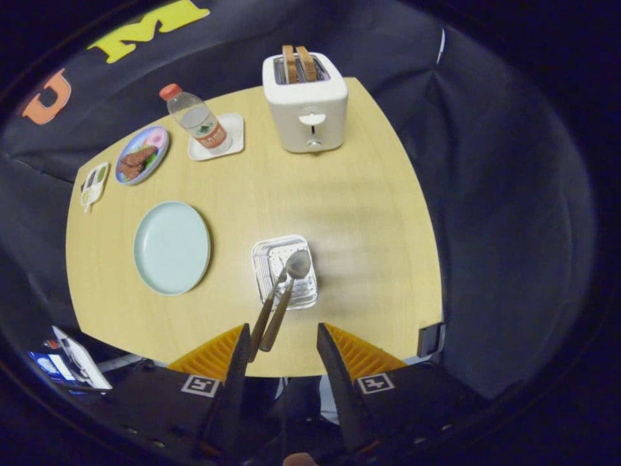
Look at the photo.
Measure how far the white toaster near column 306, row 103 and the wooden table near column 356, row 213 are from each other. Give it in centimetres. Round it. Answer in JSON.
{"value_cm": 22}
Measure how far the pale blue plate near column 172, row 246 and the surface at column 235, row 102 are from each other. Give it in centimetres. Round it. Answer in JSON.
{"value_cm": 46}
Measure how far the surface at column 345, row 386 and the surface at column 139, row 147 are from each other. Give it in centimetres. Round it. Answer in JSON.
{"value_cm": 70}
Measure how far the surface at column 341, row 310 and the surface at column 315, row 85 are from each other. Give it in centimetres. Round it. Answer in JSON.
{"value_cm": 40}
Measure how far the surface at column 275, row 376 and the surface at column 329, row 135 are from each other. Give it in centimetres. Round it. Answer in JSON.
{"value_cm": 51}
